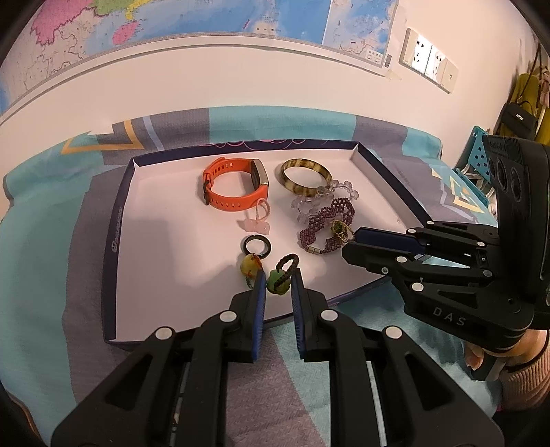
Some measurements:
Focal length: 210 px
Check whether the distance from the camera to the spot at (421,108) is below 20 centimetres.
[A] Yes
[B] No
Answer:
B
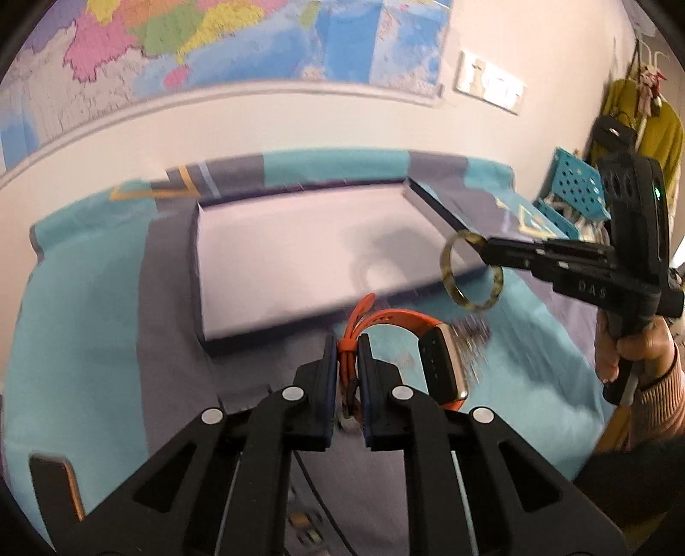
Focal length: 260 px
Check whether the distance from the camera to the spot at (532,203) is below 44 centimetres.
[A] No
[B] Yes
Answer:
A
